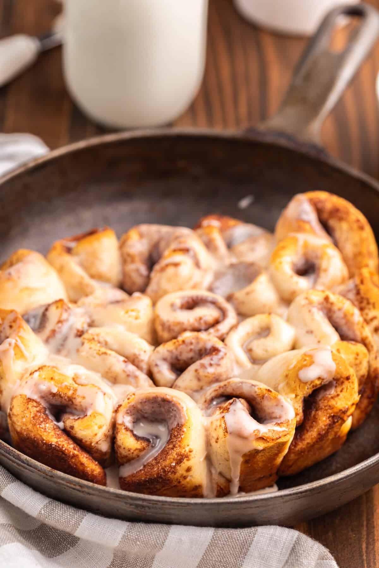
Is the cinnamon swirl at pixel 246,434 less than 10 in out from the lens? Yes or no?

No.

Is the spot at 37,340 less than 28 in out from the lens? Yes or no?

Yes.

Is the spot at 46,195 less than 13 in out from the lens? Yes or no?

No.

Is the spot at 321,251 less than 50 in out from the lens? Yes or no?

Yes.

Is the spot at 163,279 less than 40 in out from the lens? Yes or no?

Yes.

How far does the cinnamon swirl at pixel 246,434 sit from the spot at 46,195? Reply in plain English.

As the crow flies, the spot at 46,195 to the cinnamon swirl at pixel 246,434 is 0.248 m.

